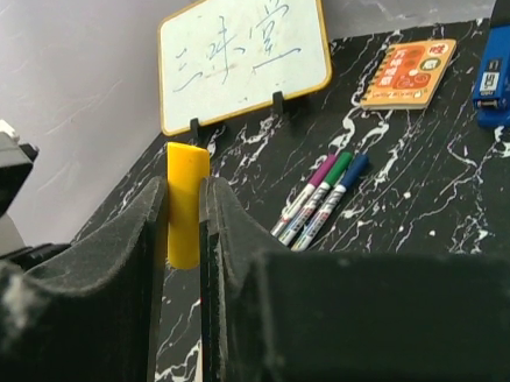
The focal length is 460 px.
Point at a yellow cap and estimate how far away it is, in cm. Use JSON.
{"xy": [188, 161], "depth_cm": 14.3}
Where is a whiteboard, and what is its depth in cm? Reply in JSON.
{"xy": [249, 42], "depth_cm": 66.2}
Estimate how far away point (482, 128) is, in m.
0.41
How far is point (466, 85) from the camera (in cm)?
46.2
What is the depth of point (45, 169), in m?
0.75
